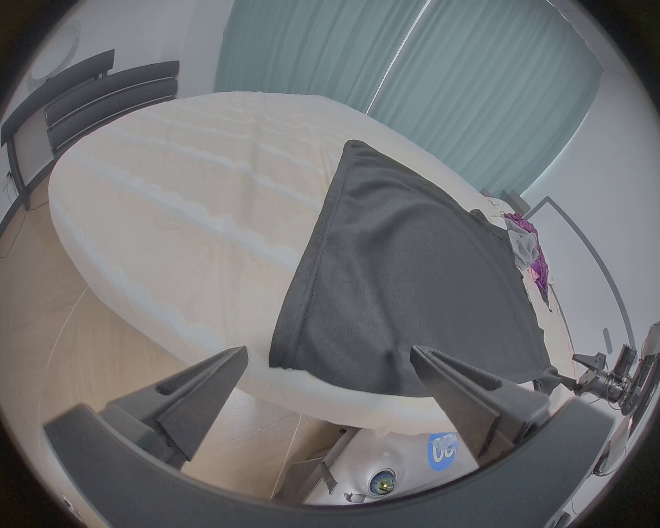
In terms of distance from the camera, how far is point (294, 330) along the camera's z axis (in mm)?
104

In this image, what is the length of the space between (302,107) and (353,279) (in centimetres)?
62.3

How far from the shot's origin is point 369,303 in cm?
12.8

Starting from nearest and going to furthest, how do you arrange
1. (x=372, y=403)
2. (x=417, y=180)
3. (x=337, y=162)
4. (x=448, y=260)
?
(x=372, y=403), (x=448, y=260), (x=337, y=162), (x=417, y=180)

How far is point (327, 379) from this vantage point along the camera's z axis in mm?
100

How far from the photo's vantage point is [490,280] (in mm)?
242

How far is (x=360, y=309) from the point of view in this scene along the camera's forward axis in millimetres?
124

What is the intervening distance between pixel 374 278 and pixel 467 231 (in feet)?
1.022

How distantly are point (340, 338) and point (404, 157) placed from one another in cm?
57.5

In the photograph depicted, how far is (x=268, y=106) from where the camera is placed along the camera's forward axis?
0.363 m

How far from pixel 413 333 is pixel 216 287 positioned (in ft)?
0.480

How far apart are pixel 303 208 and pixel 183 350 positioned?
6.14 inches

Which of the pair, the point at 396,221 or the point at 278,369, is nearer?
the point at 278,369

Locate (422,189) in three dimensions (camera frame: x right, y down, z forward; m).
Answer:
(0.189, -0.151, 0.322)

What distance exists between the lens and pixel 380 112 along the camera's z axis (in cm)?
115.2

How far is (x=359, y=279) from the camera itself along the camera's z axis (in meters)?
0.136

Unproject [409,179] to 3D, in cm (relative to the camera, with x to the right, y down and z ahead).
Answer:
(16.4, -17.4, 32.6)

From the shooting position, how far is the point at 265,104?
1.206ft

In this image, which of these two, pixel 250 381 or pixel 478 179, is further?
pixel 478 179

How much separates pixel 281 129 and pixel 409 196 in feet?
0.853

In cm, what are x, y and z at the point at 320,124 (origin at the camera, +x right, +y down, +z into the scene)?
(-2.3, -34.3, 37.1)

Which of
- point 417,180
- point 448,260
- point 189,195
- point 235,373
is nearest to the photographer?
point 235,373

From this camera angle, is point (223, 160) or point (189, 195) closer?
point (189, 195)
